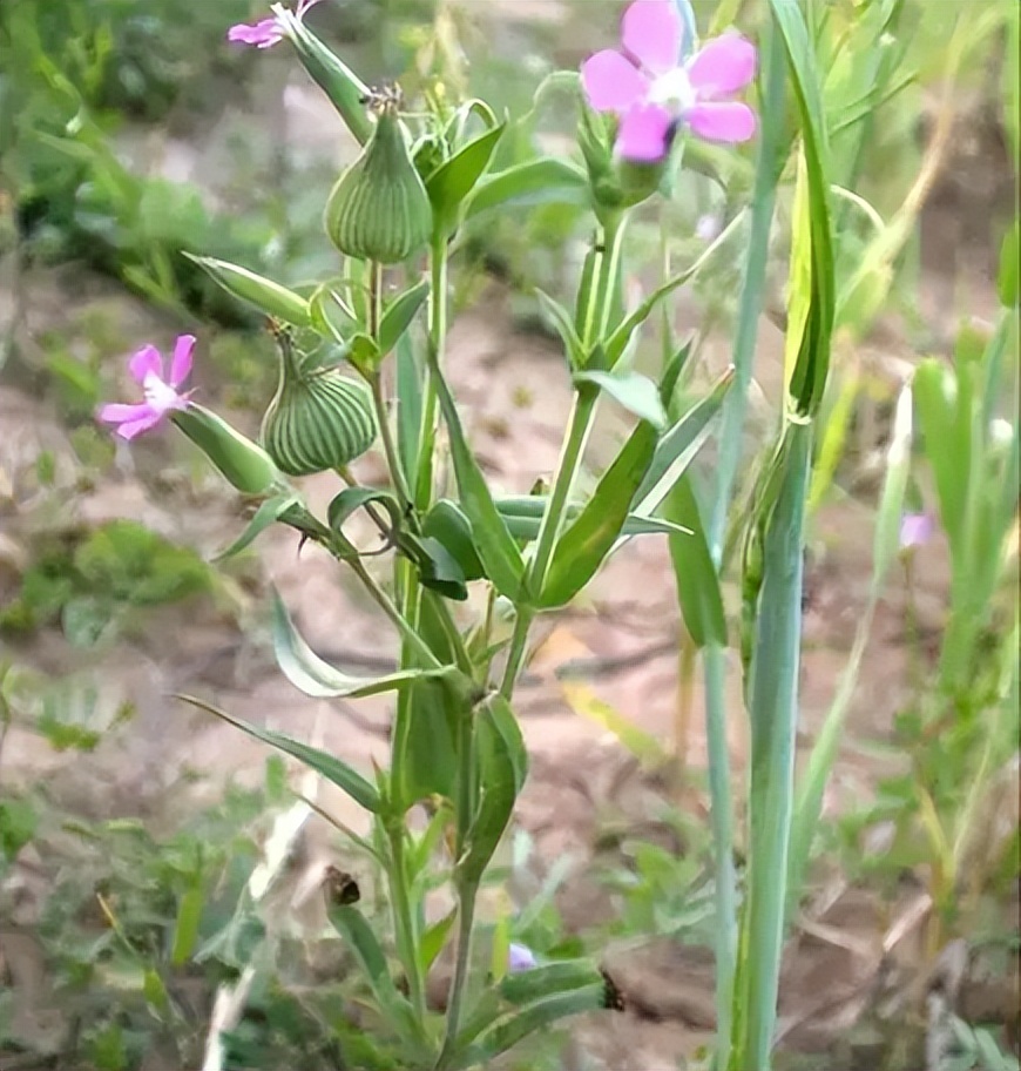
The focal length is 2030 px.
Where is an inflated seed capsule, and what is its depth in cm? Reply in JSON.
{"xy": [380, 196], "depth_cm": 24.1}
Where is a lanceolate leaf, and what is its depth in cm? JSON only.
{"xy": [480, 504], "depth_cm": 26.2}
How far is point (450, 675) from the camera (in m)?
0.278
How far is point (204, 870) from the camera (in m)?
0.353
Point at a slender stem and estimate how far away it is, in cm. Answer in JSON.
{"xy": [431, 382], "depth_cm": 27.1}
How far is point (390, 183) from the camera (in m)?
0.241
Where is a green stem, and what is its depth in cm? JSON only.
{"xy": [570, 444], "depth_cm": 26.1}
